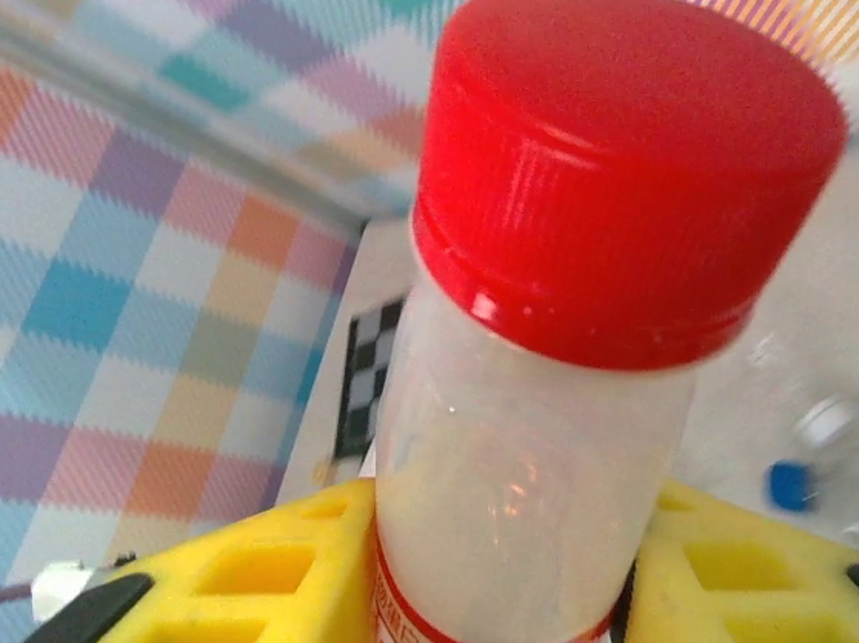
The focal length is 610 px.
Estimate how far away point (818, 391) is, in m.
0.41
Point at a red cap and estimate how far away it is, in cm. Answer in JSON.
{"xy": [631, 153], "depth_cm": 4.4}
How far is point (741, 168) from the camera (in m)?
0.04
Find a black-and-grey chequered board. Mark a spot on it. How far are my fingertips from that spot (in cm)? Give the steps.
Where the fingertips would meet: pixel (495, 506), depth ≈ 9.3 cm
Black-and-grey chequered board: pixel (374, 326), depth ≈ 72.3 cm
Forward = object depth - fingertip depth = 72.3 - 9.3 = 63.0 cm
Right of the fingertips ≈ -13.3 cm
Down from the fingertips ≈ 2.2 cm
Total distance = √(forward² + right² + down²) = √(63.0² + (-13.3)² + 2.2²) = 64.4 cm
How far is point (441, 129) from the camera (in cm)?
5.3
